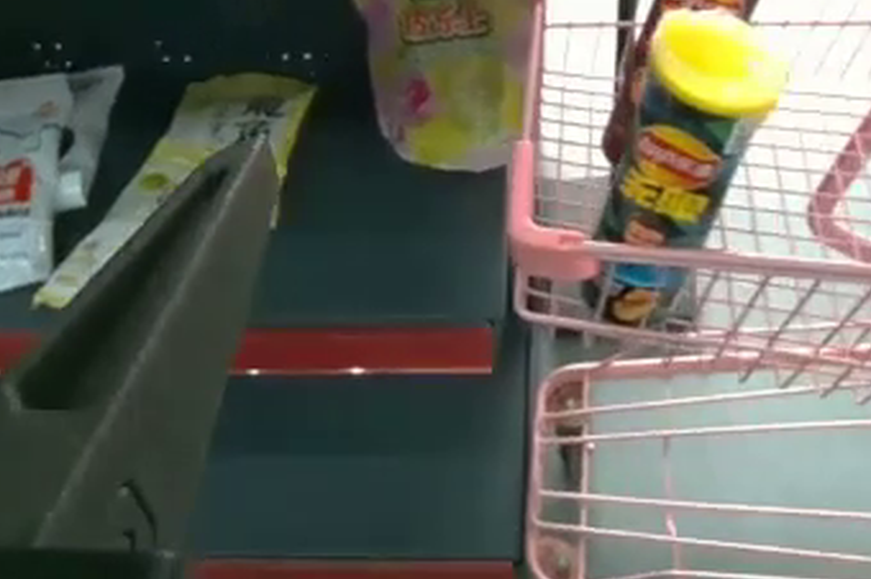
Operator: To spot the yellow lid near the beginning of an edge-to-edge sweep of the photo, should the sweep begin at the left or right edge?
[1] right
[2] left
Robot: [1]
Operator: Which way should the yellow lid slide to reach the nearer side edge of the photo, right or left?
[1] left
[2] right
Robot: [2]
